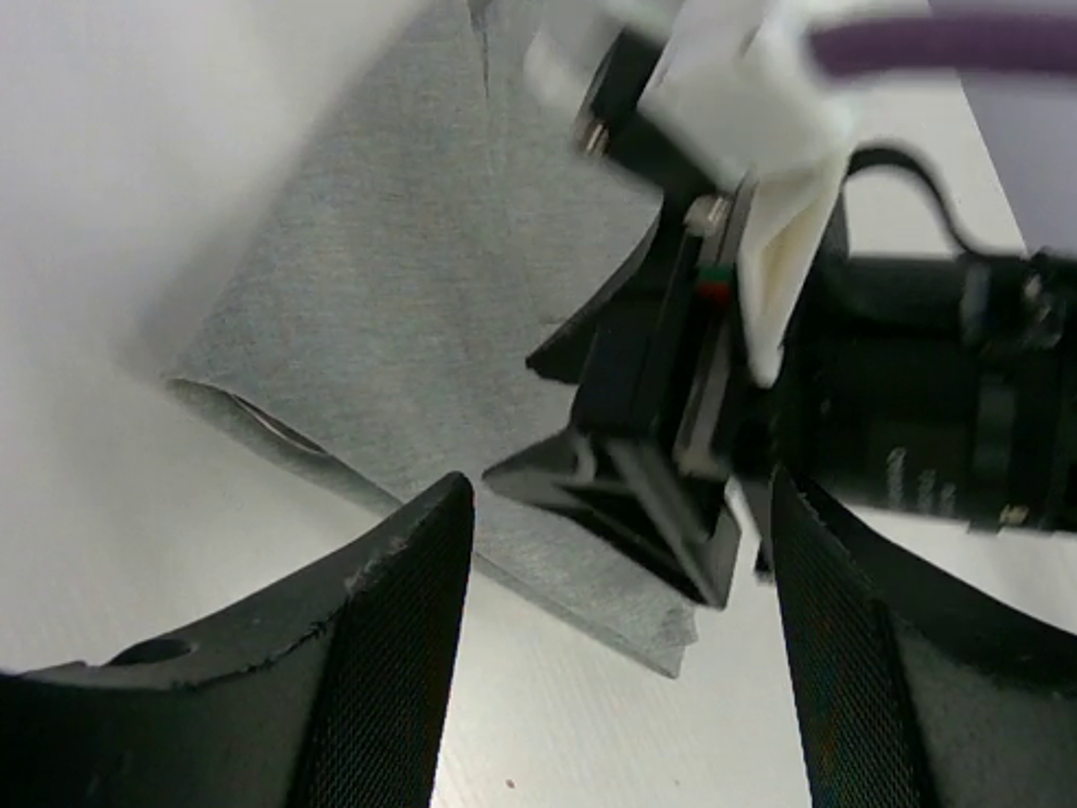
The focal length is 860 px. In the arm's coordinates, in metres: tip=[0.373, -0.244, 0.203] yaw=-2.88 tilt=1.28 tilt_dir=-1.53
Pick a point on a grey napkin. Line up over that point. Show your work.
Grey napkin: at (438, 231)
Where the gripper would land: (297, 571)
Offset right in the picture ≈ 0.040 m
Offset up in the picture ≈ 0.142 m
Picture right, in the arm's axes = (cos(yaw), sin(yaw)) = (cos(-2.88), sin(-2.88)) = (-0.966, -0.259)
Picture up, in the arm's axes = (-sin(yaw), cos(yaw)) = (0.259, -0.966)
Move = offset right × picture right + offset up × picture up = 0.040 × (-0.966, -0.259) + 0.142 × (0.259, -0.966) = (-0.002, -0.148) m
Target = tip + move = (0.373, -0.244) + (-0.002, -0.148) = (0.371, -0.392) m
Distance to move = √((-0.002)² + (-0.148)²) = 0.148 m
Lined up already (within 0.02 m)? 0.148 ≥ 0.02, so no
